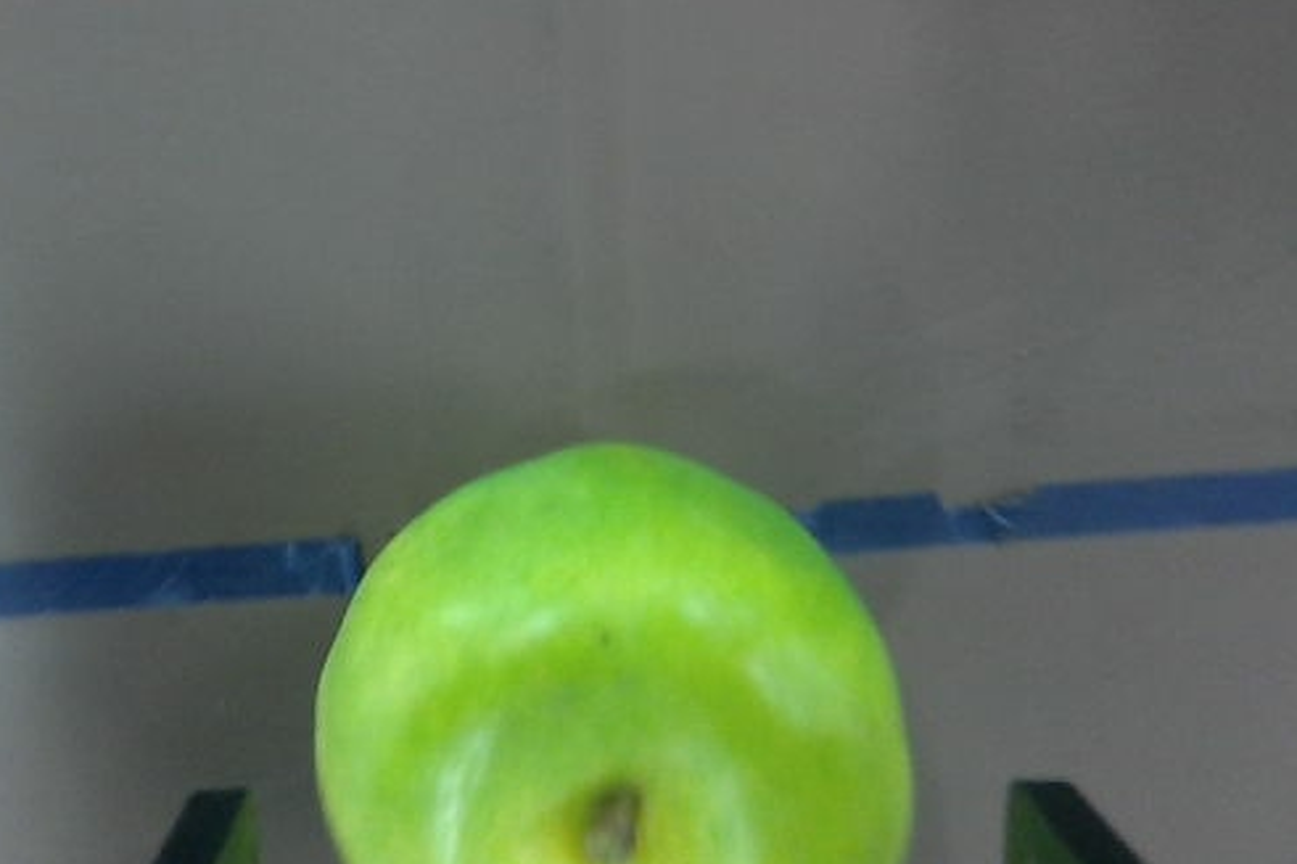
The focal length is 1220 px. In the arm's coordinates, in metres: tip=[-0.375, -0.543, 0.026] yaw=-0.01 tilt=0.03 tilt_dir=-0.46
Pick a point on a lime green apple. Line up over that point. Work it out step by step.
Lime green apple: pixel (611, 743)
Spot straight below the gripper: (622, 811)
Error right in the picture ≈ -0.002 m
Error up in the picture ≈ 0.016 m
Picture right, in the arm's axes = (cos(yaw), sin(yaw)) = (cos(-0.01), sin(-0.01)) = (1.000, -0.010)
Picture up, in the arm's axes = (-sin(yaw), cos(yaw)) = (0.010, 1.000)
Move = error right × picture right + error up × picture up = -0.002 × (1.000, -0.010) + 0.016 × (0.010, 1.000) = (-0.002, 0.016) m
Goal = tip + move = (-0.375, -0.543) + (-0.002, 0.016) = (-0.377, -0.527) m
Length of the move = √((-0.002)² + 0.016²) = 0.016 m
Lined up before moving (within 0.02 m)? 0.016 < 0.02, so yes
